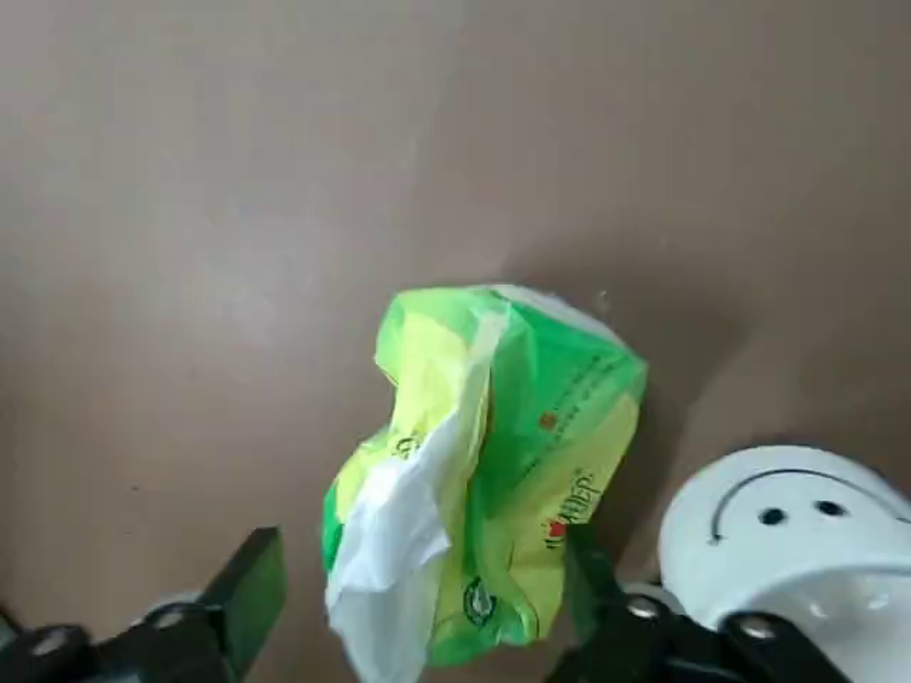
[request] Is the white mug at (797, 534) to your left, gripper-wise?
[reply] No
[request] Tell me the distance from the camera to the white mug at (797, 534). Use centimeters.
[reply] 14.1 centimetres, roughly.
